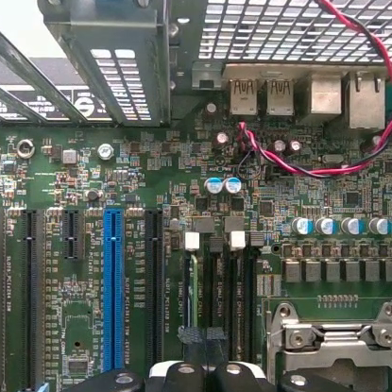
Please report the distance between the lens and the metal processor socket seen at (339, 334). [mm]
194 mm
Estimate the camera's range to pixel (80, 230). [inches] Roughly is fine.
7 in
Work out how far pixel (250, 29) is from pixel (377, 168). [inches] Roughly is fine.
4 in
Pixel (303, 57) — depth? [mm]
160 mm
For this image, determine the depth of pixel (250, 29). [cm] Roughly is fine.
13 cm
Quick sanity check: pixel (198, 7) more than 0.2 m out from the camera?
No
